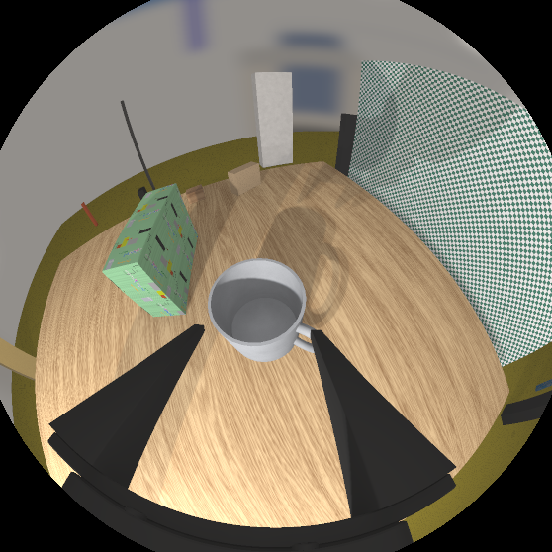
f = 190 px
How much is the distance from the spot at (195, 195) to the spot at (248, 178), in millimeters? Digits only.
141
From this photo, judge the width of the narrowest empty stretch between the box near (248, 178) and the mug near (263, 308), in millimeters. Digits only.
286
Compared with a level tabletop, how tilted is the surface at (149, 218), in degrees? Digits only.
1
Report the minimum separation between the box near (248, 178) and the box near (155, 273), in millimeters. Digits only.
154
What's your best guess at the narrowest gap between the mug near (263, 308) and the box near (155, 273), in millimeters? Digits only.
73
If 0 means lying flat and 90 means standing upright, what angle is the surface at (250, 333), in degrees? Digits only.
0
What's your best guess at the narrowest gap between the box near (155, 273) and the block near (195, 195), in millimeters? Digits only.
135
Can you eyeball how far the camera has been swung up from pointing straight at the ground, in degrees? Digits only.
35
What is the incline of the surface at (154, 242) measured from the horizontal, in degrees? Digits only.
90
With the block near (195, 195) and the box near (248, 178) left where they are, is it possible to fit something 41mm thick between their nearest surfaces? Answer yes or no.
yes
